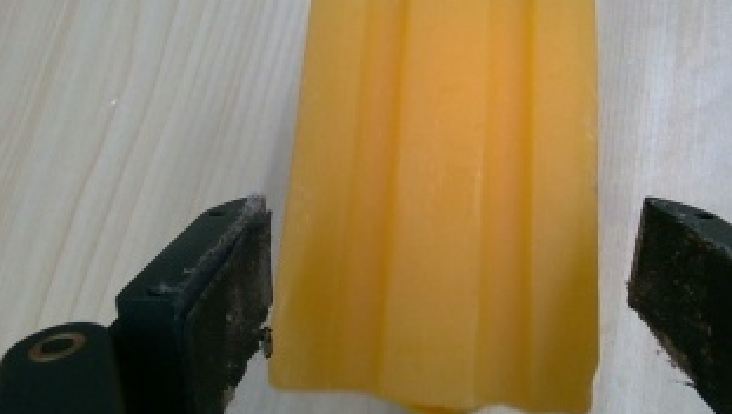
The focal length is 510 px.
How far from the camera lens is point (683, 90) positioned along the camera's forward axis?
0.632 feet

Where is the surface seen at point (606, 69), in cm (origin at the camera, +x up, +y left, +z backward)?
(5.6, -9.8, -19.9)

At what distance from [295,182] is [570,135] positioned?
0.210 feet

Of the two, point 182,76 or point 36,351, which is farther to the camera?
point 182,76

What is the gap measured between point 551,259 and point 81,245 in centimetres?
19.5

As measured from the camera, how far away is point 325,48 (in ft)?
0.417

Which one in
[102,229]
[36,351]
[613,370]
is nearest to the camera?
[36,351]

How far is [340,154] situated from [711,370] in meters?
0.084

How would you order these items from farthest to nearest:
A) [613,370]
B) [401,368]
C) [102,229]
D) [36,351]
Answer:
[102,229] → [613,370] → [401,368] → [36,351]

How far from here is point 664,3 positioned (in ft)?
0.658

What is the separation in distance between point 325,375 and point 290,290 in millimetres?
20

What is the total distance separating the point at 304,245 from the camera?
0.117m

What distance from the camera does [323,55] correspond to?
12.7 centimetres

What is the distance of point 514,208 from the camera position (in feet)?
0.371

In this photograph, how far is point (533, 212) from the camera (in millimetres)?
110

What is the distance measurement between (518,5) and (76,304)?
0.664ft

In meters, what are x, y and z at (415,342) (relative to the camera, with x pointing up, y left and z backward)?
(-0.029, -0.011, -0.108)

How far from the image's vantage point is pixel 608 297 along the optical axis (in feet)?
0.602

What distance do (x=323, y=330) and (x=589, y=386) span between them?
5.7 cm

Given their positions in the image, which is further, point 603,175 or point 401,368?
point 603,175

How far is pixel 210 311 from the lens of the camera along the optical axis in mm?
73

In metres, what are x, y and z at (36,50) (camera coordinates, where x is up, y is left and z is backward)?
(0.072, 0.151, -0.245)

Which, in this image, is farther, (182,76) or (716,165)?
(182,76)
